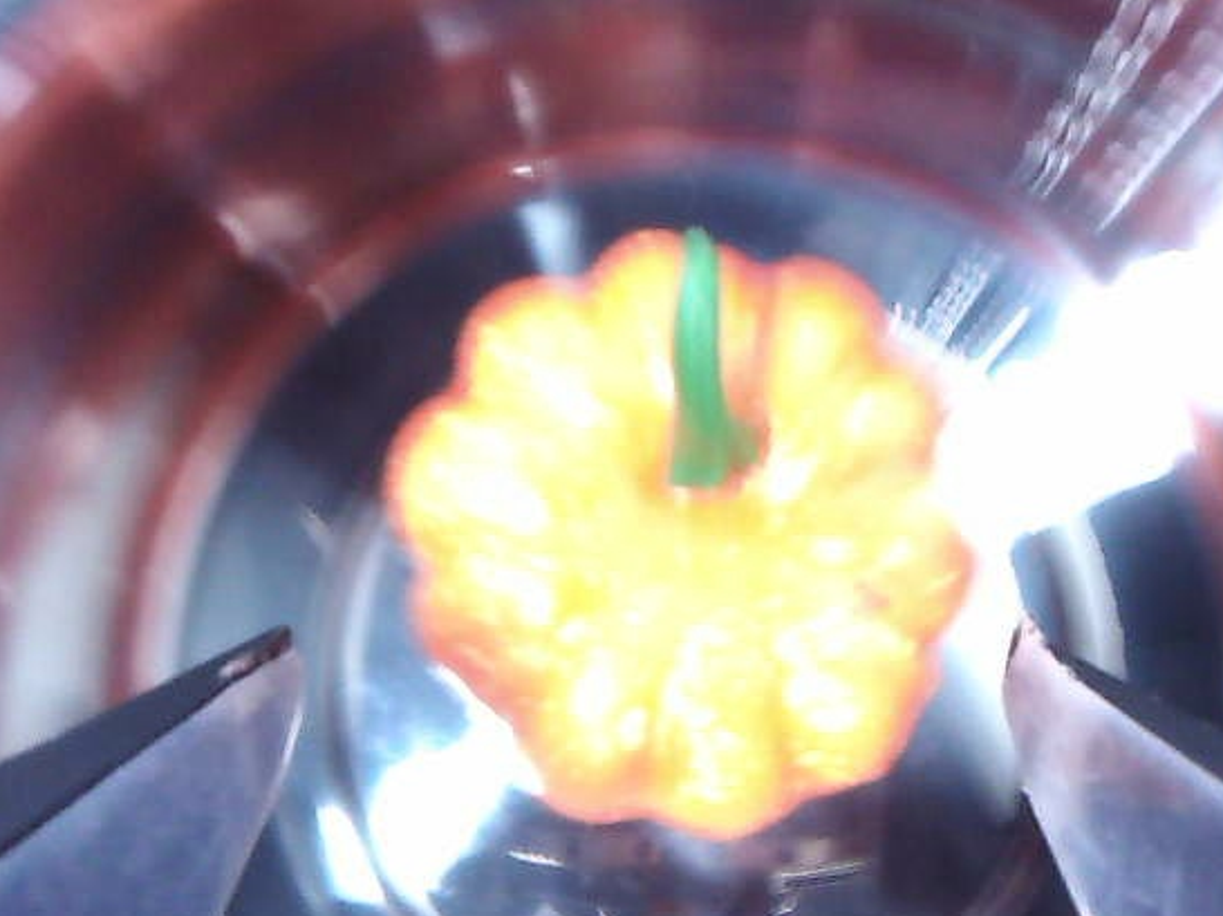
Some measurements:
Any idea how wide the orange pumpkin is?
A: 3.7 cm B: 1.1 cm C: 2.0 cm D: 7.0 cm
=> D
